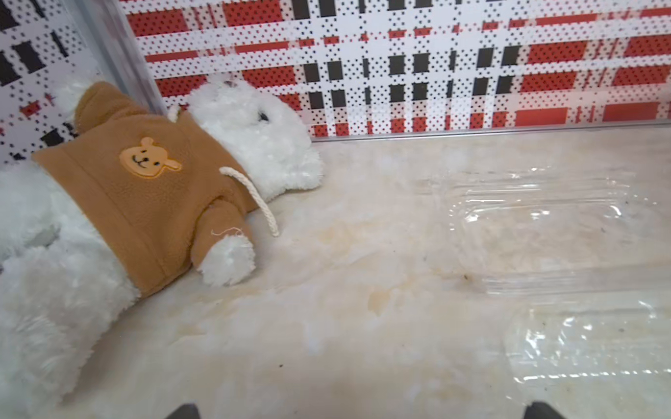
- Which is the closer of the two, point (247,398) or point (393,226)? Format: JSON
- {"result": "point (247,398)"}
- Is it point (516,400) or point (659,236) that's farther from the camera? Format: JSON
- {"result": "point (659,236)"}
- Point (260,185) — depth, in millimeters? Format: JSON
- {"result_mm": 309}
- Tell me the distance between the camera and point (236,231). Answer in millimeters. Format: JSON
- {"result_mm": 245}
- how far away is point (192,144) from point (260,185)
Answer in millimeters. Format: JSON
- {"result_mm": 62}
- Say the depth of point (192,144). Answer in millimeters. Format: JSON
- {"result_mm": 279}
